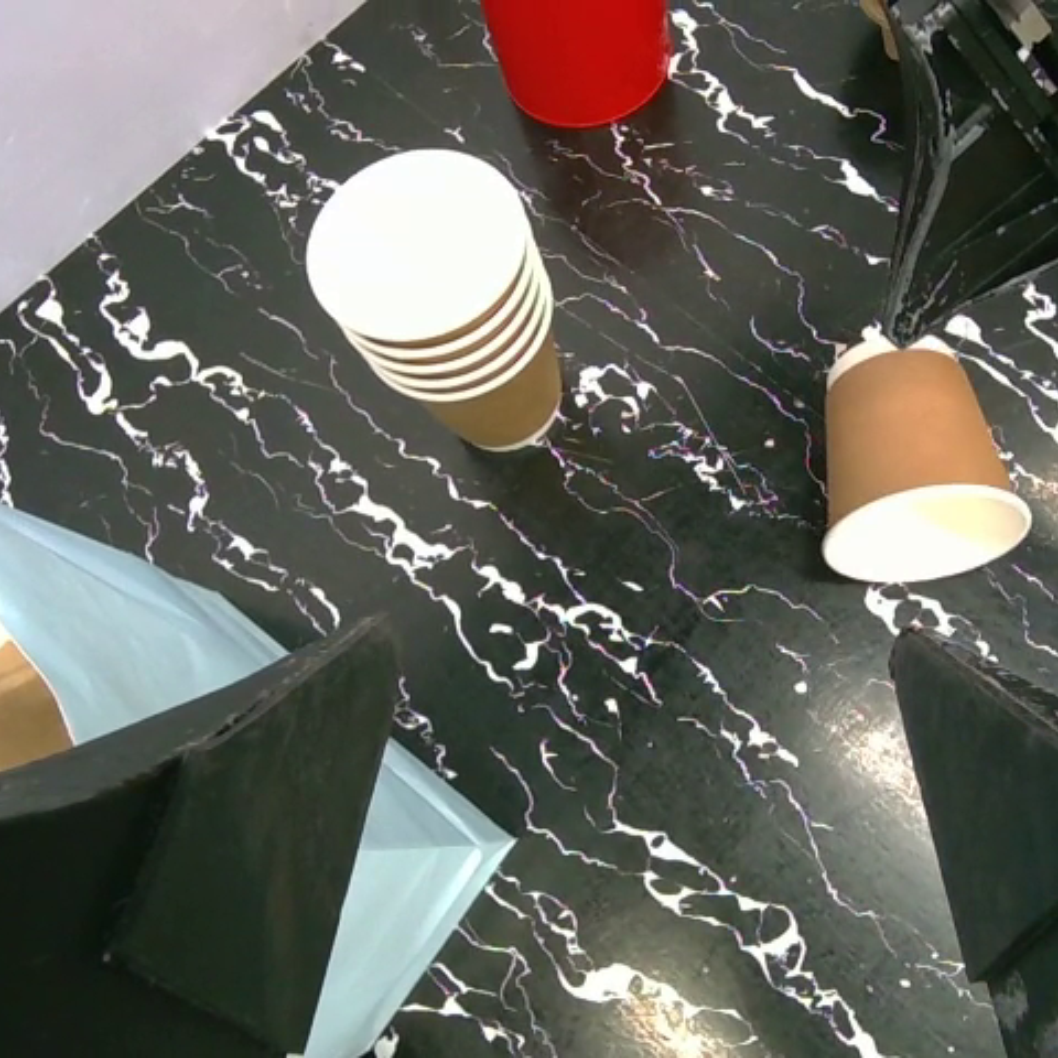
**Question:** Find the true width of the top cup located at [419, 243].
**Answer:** roughly 85 mm

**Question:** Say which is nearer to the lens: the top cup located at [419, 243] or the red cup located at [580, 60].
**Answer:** the top cup

